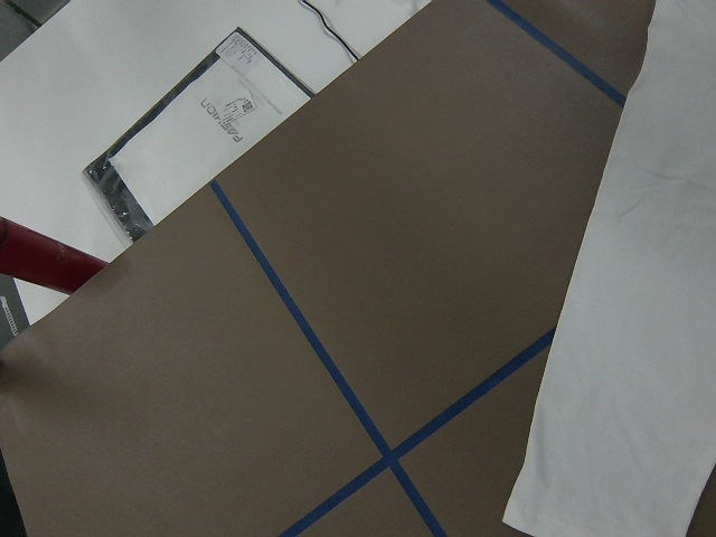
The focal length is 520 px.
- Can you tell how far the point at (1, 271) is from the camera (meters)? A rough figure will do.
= 0.63
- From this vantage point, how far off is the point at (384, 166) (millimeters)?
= 592
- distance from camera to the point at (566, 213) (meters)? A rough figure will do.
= 0.51
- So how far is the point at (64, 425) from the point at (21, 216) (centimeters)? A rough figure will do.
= 46
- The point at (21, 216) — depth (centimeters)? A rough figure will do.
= 90
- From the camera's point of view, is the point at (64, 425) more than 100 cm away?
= no
